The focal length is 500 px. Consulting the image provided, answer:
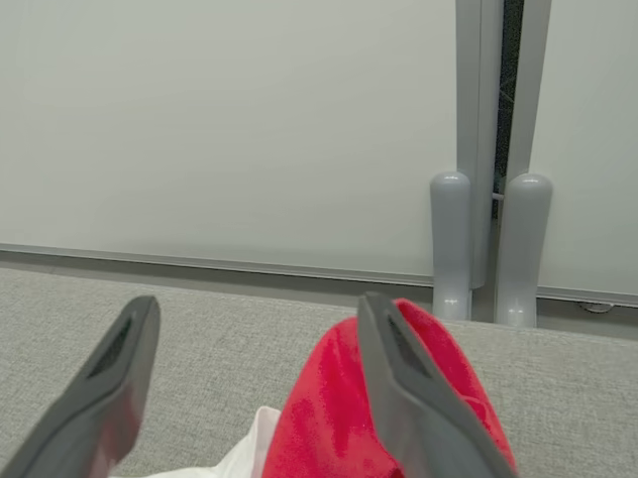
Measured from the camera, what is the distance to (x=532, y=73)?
43.2cm

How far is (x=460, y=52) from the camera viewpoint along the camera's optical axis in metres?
0.436

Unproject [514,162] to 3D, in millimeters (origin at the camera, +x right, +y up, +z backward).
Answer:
(178, 70, -494)

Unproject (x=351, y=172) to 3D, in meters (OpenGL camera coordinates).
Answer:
(0.034, 0.071, -0.555)

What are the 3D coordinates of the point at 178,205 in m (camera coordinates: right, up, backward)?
(-0.195, 0.047, -0.678)

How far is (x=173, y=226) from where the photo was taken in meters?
0.717

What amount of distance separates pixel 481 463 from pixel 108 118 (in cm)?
62.4

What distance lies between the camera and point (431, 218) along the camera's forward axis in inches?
22.43

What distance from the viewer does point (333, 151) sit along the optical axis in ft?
1.779

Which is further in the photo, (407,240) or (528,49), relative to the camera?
(407,240)

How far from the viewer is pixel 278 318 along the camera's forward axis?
10.99 inches

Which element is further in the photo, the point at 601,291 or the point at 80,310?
the point at 601,291

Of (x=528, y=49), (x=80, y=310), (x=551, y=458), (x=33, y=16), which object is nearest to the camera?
(x=551, y=458)

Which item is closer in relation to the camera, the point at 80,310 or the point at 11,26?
the point at 80,310

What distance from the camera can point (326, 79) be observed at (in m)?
0.483

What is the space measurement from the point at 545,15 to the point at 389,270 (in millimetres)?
332

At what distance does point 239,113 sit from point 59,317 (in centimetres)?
31.1

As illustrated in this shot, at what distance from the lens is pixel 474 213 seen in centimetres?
54.4

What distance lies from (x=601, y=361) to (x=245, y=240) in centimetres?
51.2

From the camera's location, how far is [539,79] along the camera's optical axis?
1.421ft

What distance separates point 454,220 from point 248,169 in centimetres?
23.6

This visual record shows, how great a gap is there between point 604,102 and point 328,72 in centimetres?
22.6

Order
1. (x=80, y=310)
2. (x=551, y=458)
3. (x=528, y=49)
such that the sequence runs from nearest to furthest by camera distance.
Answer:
(x=551, y=458)
(x=80, y=310)
(x=528, y=49)
